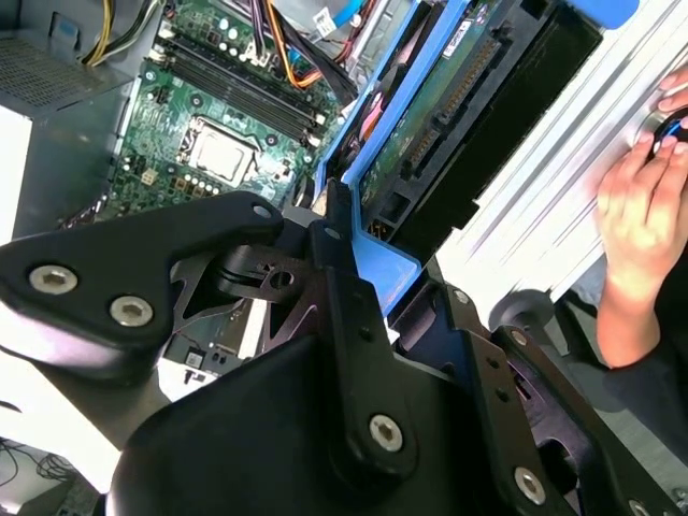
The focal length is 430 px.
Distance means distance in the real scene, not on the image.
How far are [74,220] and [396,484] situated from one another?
43.1cm

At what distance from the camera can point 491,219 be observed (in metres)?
0.47

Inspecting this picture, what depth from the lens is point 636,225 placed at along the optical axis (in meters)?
0.41

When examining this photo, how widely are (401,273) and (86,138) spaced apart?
33.0 cm

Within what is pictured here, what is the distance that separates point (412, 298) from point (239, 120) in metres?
0.32

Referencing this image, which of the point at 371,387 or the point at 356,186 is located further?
the point at 356,186

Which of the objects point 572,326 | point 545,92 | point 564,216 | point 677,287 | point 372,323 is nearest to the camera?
point 372,323

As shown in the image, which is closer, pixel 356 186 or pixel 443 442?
pixel 443 442

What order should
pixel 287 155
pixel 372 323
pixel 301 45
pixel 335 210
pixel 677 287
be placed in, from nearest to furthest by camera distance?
pixel 372 323, pixel 335 210, pixel 301 45, pixel 287 155, pixel 677 287

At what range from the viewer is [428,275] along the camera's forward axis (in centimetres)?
13.3

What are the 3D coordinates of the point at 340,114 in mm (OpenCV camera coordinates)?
(-2, -130, 391)

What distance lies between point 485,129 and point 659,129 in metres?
0.40

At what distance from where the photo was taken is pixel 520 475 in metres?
0.07

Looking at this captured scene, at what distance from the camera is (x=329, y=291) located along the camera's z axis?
0.09 meters

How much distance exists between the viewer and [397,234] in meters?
0.13

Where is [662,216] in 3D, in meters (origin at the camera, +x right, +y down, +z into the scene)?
(0.301, -0.037, 0.396)

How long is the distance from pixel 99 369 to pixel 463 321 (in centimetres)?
8.6

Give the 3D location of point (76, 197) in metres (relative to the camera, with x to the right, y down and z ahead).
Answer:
(-0.241, -0.053, 0.381)

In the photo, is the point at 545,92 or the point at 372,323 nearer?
the point at 372,323

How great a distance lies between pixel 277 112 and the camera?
38.4cm

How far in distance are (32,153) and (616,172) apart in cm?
50.6

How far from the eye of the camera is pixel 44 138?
28.1 centimetres

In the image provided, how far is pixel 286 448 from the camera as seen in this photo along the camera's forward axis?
0.06 meters
